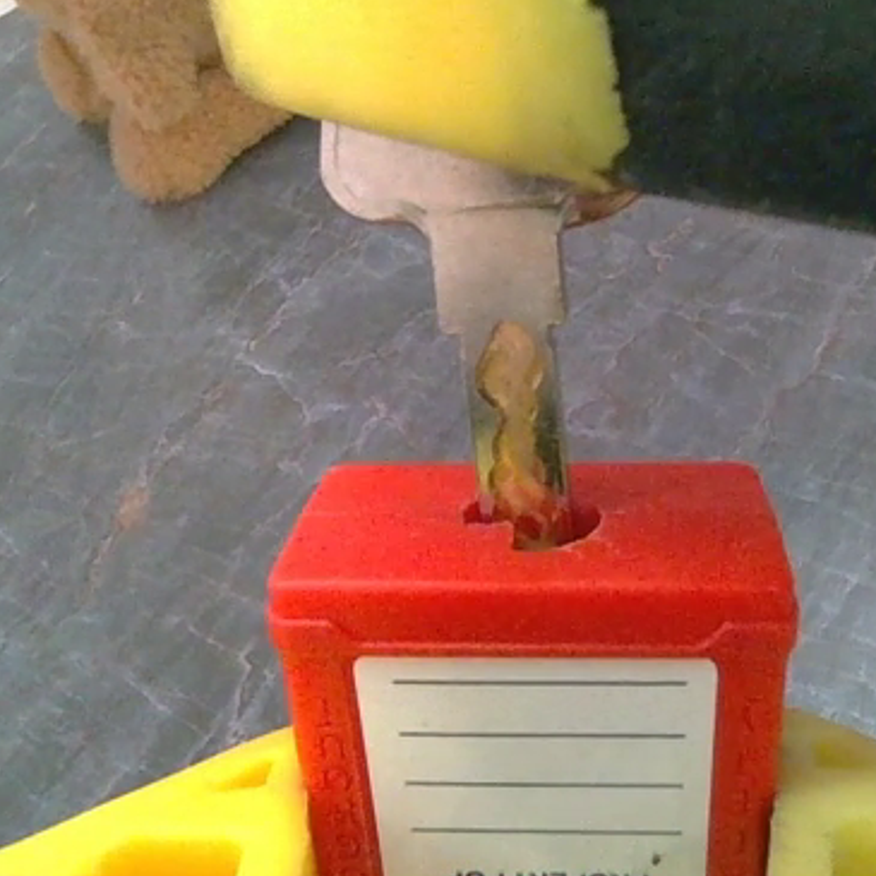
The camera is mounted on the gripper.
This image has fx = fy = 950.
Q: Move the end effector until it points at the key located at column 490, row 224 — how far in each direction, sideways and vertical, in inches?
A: left by 0.2, up by 2.2
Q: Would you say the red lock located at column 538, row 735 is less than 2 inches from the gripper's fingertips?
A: yes
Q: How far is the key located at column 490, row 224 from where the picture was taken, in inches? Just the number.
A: 2.7
